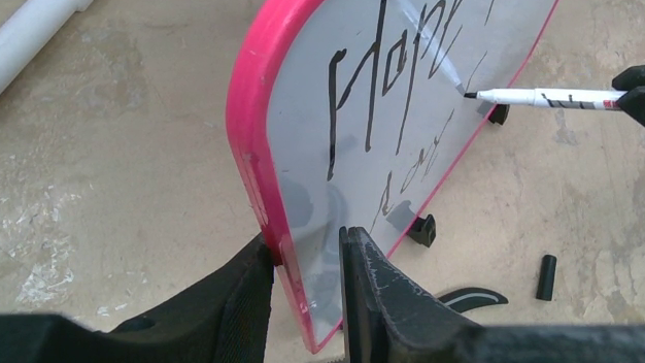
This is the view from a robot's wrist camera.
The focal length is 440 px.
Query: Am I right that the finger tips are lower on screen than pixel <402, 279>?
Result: No.
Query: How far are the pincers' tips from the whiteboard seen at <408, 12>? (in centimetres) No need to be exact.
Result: 8 centimetres from the fingertips.
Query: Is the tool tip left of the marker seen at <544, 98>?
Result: Yes
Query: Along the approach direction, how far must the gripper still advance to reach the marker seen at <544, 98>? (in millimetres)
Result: 97 millimetres or so.
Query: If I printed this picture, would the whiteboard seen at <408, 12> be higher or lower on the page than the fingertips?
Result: The whiteboard seen at <408, 12> is higher in the picture.
